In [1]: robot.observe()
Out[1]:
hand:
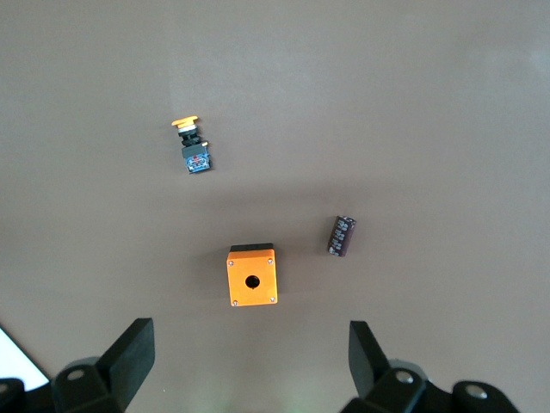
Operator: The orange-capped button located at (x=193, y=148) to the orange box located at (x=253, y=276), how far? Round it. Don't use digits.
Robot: twenty-one centimetres
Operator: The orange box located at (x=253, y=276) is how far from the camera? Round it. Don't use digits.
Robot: fifty-one centimetres
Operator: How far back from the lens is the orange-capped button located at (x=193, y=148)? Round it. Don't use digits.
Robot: forty-nine centimetres
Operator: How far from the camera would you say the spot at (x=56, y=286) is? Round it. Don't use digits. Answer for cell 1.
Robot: fifty-six centimetres
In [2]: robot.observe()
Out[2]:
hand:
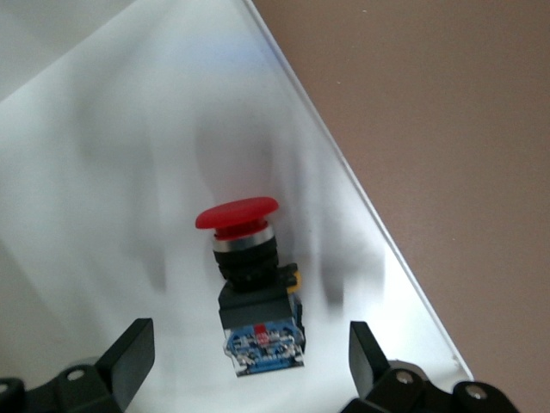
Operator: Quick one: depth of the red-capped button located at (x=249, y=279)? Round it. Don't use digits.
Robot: fifteen centimetres
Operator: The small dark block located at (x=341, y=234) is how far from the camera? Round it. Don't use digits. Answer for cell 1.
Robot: fifty-three centimetres
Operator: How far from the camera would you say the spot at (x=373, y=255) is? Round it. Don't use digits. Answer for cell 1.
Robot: fifty-six centimetres
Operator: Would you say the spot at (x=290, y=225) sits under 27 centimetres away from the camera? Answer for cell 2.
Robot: yes
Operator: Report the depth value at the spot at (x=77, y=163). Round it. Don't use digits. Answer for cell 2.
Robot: eighteen centimetres
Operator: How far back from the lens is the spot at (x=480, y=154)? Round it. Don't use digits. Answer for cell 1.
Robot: fifty-three centimetres
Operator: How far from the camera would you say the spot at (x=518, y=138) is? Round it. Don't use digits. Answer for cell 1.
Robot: fifty-three centimetres
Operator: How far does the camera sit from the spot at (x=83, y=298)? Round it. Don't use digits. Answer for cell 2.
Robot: nineteen centimetres
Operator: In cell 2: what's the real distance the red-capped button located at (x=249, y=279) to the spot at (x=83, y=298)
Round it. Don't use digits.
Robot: eleven centimetres
